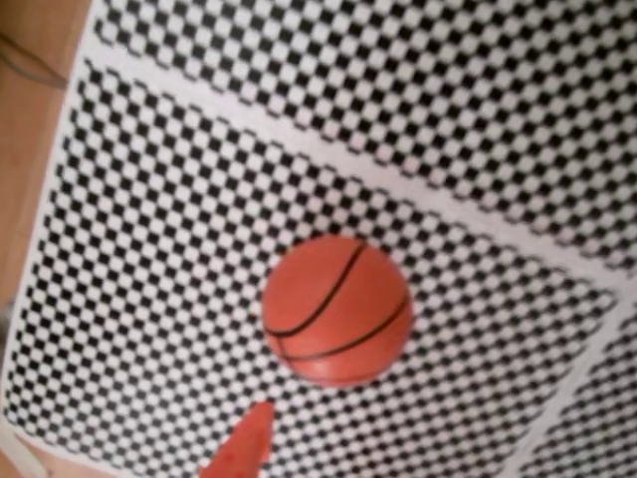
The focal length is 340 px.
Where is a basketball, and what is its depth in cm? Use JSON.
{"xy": [336, 311], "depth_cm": 11.4}
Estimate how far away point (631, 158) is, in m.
0.154
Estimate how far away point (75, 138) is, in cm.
16.1
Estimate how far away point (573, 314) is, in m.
0.172
